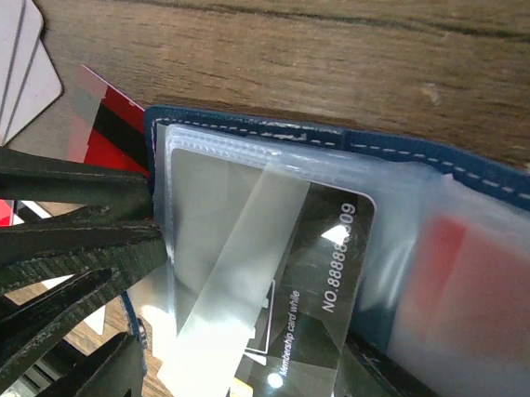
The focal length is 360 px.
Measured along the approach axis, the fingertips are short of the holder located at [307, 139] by 1.0 cm.
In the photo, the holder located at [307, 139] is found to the right of the gripper.
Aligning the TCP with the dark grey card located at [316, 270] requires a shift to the right.
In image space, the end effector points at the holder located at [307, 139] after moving up.
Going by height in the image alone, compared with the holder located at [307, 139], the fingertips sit lower.
